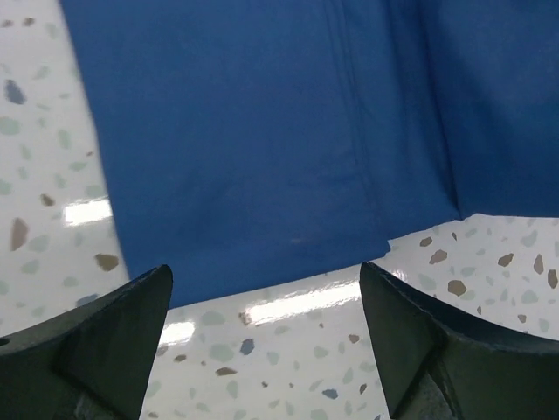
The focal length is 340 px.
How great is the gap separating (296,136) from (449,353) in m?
0.26

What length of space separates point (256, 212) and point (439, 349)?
24.2 cm

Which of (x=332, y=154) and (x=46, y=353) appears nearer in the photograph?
(x=46, y=353)

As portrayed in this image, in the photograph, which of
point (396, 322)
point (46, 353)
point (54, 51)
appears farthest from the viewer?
point (54, 51)

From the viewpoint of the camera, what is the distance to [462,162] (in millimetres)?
308

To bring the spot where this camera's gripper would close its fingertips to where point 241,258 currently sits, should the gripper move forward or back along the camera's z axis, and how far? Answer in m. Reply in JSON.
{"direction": "forward", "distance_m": 0.159}

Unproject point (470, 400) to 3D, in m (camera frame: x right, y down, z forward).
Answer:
(0.036, 0.036, 0.065)

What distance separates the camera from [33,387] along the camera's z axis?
6.5cm

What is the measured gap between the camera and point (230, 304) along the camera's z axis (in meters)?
0.31

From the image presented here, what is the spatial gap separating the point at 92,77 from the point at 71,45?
3.2cm

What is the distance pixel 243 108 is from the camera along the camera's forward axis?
0.30m

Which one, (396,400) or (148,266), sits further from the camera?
(148,266)

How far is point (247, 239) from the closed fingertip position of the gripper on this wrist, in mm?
162

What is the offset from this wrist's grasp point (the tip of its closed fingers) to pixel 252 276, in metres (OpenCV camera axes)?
(-0.021, 0.033, 0.161)

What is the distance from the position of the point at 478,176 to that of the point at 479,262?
10.0 centimetres

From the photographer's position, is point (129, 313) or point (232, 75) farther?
point (232, 75)

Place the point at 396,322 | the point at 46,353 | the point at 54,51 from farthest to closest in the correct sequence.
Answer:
the point at 54,51 > the point at 396,322 > the point at 46,353

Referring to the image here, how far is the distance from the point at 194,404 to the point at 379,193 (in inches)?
10.18

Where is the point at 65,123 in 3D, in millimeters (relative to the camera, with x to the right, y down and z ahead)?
(-185, -75, 284)

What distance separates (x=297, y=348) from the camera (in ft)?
1.05

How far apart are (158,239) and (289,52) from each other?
205 millimetres

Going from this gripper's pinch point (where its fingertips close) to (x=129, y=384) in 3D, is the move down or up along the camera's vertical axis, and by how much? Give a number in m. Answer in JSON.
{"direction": "down", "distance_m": 0.029}

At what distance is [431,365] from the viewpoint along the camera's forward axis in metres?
0.08

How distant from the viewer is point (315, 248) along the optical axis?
316 millimetres

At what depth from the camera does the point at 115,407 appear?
9.7 cm

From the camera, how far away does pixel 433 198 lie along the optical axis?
33.0cm

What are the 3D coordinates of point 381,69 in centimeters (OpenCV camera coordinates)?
(9.1, -13.6, 32.1)
